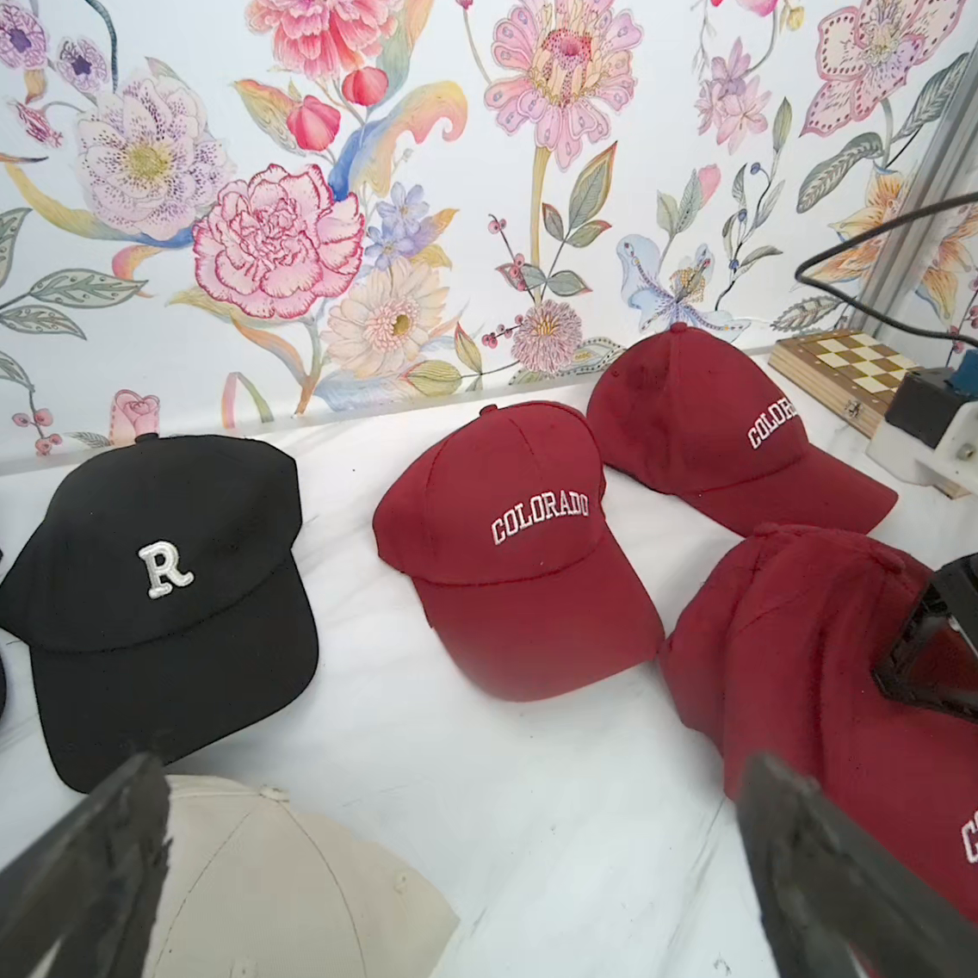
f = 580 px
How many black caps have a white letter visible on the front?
There is one black cap with a white letter visible.
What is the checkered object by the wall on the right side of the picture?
It looks like a wooden chessboard with light and brownish-yellow squares.
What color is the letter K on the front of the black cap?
The letter is an R, and it's white.
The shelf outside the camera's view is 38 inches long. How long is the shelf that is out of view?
38 inches
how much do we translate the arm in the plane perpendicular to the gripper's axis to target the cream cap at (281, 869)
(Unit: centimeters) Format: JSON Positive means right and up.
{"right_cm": -6.8, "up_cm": -14.6}
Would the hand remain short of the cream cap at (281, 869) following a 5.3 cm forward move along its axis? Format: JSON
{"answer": true}
